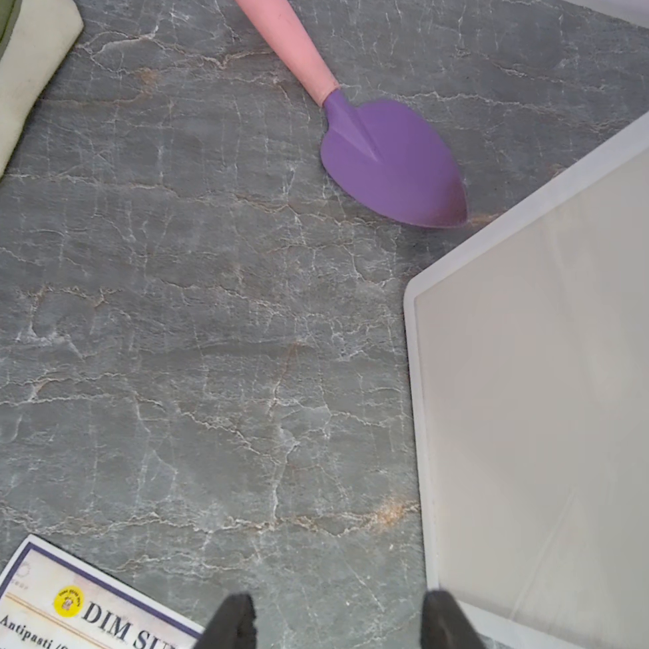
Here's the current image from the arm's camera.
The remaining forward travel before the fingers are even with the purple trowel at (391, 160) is 0.241 m.
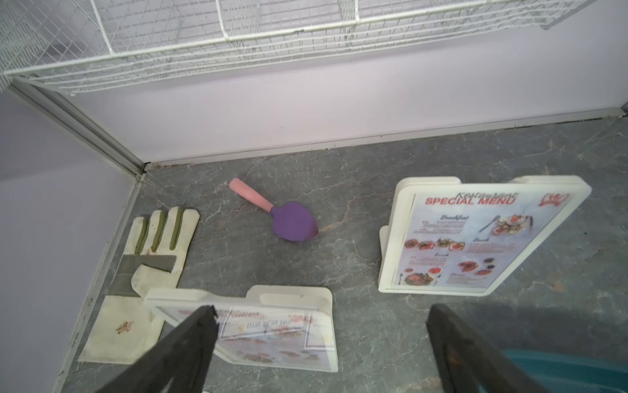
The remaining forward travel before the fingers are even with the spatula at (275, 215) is 0.319 m.
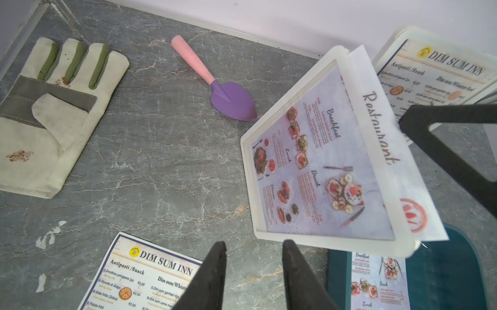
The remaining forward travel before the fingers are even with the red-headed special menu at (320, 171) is 0.087 m.
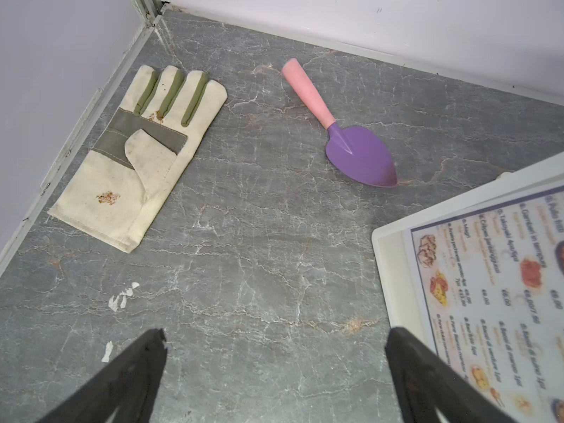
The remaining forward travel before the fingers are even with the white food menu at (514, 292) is 0.045 m.
